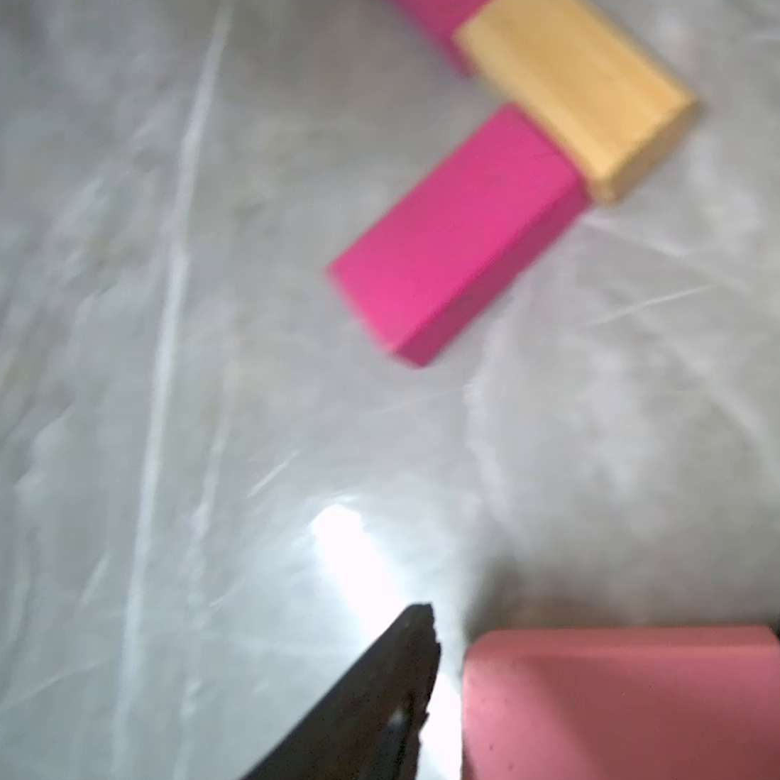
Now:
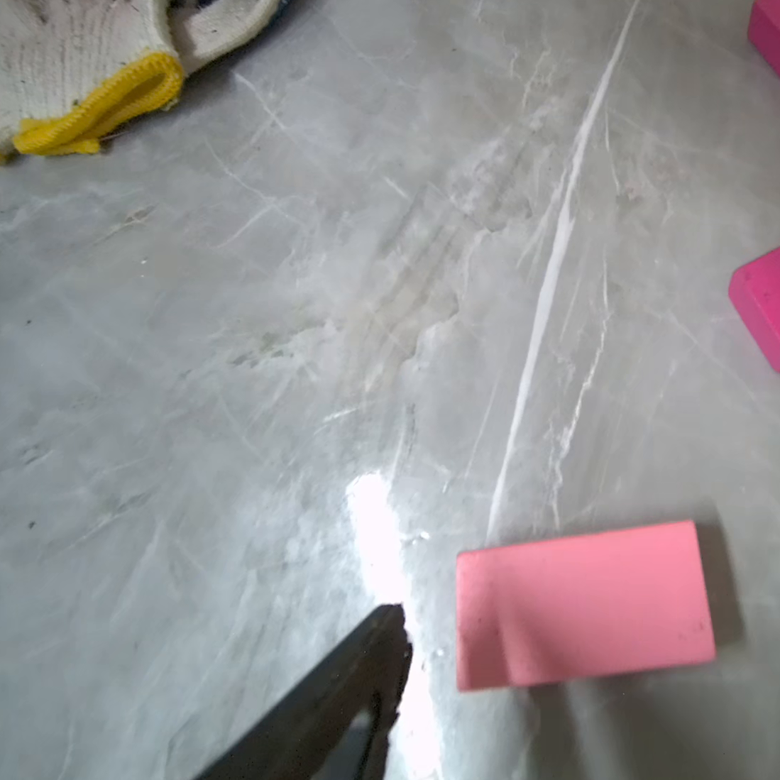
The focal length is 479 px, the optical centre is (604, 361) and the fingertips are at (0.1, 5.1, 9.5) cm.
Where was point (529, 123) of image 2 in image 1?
[129, 149]
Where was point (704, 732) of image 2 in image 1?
out of view
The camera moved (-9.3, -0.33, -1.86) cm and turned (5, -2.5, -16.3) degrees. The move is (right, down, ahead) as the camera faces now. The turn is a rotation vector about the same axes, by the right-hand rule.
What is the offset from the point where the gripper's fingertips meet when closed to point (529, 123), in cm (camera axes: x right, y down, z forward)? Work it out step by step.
Same point in image 1: (129, 149)
Lens distortion: small
With the camera's turn undone = (129, 149) rotated by (-5, 2.5, 16.3) degrees = (253, 93)
Shift in x = 253 - 529 = -276 px
Pixels from centre = 253 - 604 = -351 px
Depth = (focal length * move right - pixels from centre * move ahead) / shift = (479 * (-9.3) - (-351) * (-1.86)) / (-276) = (-4454.7 - 652.86) / (-276) = -5107.56 / (-276) = 18.5 cm
Right of the camera: about -2.9 cm
Down from the camera: about -8.6 cm
Offset = (right, down, depth) - fingertips = (-2.9, -8.6, 18.5) - (0.1, 5.1, 9.5) = (-3.0, -13.7, 9.0) cm
Between the fingers? no
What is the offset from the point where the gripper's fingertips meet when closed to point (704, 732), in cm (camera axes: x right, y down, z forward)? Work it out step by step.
Same point in image 1: out of view, so can't triangulate
Depth: about 11.6 cm
Right of the camera: about 2.4 cm
Down from the camera: about 8.4 cm
Offset = (right, down, depth) - fingertips = (2.4, 8.4, 11.6) - (0.1, 5.1, 9.5) = (2.3, 3.3, 2.1) cm
Between the fingers? no
